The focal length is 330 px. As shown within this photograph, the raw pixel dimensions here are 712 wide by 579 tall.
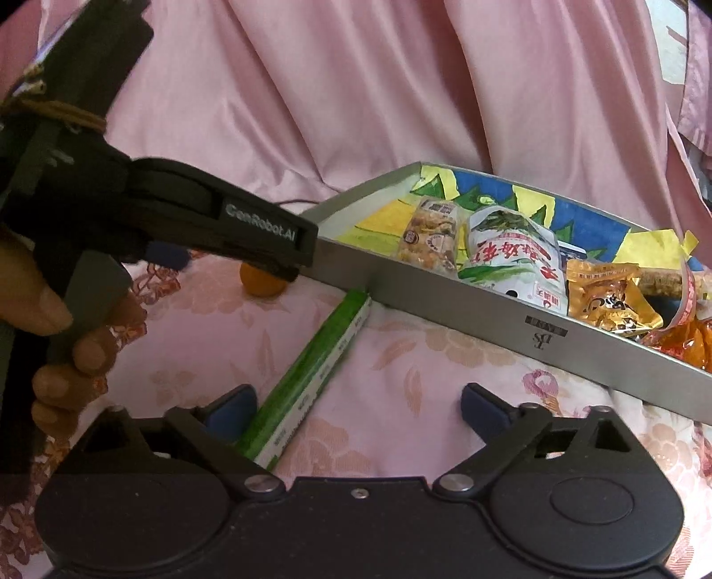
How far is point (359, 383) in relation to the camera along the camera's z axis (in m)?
0.162

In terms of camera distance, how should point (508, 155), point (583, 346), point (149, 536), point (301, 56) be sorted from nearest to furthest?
point (149, 536), point (583, 346), point (301, 56), point (508, 155)

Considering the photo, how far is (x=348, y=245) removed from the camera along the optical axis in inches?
7.81

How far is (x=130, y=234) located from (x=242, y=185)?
303 millimetres

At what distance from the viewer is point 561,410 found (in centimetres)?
14.1

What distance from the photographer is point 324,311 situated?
206 mm

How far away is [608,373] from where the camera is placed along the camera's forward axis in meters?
0.143

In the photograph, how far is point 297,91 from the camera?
316 mm

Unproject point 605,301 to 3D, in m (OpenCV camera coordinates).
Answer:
(0.145, -0.004, 0.158)

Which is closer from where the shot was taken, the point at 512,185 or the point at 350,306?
the point at 350,306

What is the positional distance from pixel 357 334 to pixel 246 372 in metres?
0.065

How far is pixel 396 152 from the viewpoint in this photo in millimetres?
383

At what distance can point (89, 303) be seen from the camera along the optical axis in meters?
0.082

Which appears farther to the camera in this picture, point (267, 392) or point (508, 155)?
point (508, 155)

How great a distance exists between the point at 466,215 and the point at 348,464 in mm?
283

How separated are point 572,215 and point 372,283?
0.880ft

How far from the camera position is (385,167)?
39.2 centimetres

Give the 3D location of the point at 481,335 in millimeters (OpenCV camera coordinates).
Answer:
(69, 15, 179)

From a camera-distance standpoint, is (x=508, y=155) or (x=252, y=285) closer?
(x=252, y=285)

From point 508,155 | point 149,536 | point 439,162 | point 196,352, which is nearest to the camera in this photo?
point 149,536

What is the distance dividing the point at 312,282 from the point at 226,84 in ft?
1.168

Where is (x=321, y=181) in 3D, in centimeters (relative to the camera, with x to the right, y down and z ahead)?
(-4.7, -15.6, 39.1)
